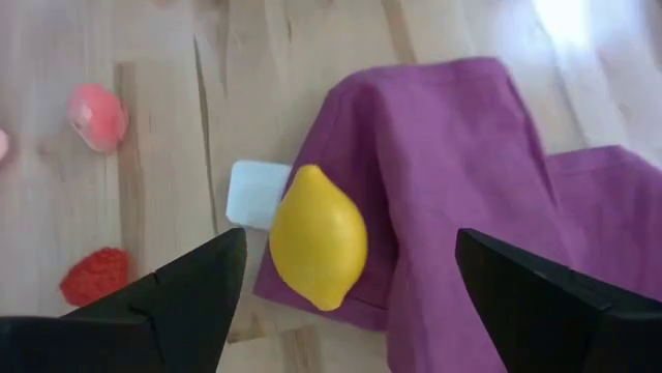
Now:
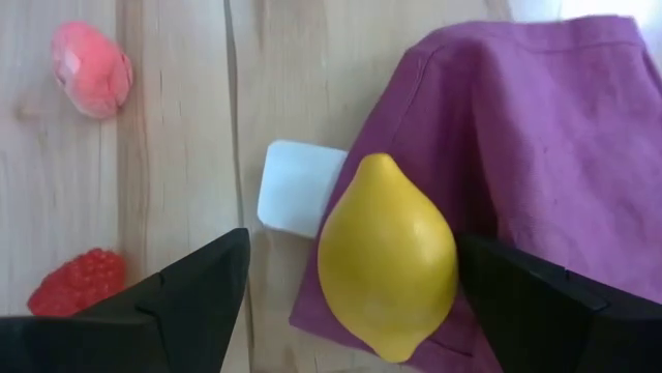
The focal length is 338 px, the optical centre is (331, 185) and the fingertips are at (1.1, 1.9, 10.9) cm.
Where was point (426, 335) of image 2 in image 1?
[347, 288]
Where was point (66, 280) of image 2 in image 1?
[87, 267]
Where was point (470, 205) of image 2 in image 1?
[377, 198]
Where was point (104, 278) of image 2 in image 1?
[114, 267]
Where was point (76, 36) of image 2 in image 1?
[89, 94]
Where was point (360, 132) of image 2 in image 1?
[300, 150]
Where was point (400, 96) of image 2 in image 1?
[325, 124]
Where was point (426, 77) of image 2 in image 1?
[342, 110]
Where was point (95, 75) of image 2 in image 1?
[102, 120]
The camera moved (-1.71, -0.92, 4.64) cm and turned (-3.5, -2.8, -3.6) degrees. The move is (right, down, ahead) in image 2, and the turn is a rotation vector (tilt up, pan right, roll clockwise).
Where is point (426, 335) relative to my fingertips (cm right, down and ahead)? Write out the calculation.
In image 1: (347, 288)
Lens distortion: small
With the camera's turn undone = (347, 288) rotated by (3.5, 2.8, 3.6) degrees = (357, 267)
Parallax in x = 357 − 426 = -69 px
Pixels from centre = 357 − 331 = 26 px
Depth = (focal length × move right − pixels from centre × move ahead) / parallax = (338 × (-1.71) − 26 × 4.64) / (-69) = (-577.98 − 120.64) / (-69) = -698.62 / (-69) = 10.1 cm
Right of the camera = (x − centre x) × depth / focal length = (426 − 331) × 10.1 / 338 = 2.8 cm
Down from the camera = (y − centre y) × depth / focal length = (335 − 185) × 10.1 / 338 = 4.5 cm
From the fingertips = (right, down, depth) − fingertips = (2.8, 4.5, 10.1) − (1.1, 1.9, 10.9) = (1.7, 2.6, -0.8) cm
Between the fingers? no
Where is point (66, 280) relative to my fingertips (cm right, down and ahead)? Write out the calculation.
In image 1: (87, 267)
Lens distortion: small
With the camera's turn undone = (87, 267) rotated by (3.5, 2.8, 3.6) degrees = (110, 229)
Parallax in y = 229 − 280 = -51 px
Pixels from centre = 229 − 185 = 44 px
Depth = (focal length × move down − pixels from centre × move ahead) / parallax = (338 × (-0.92) − 44 × 4.64) / (-51) = (-310.96 − 204.16) / (-51) = -515.12 / (-51) = 10.1 cm
Right of the camera = (x − centre x) × depth / focal length = (66 − 331) × 10.1 / 338 = -7.9 cm
Down from the camera = (y − centre y) × depth / focal length = (280 − 185) × 10.1 / 338 = 2.8 cm
From the fingertips = (right, down, depth) − fingertips = (-7.9, 2.8, 10.1) − (1.1, 1.9, 10.9) = (-9.0, 0.9, -0.8) cm
Between the fingers? no
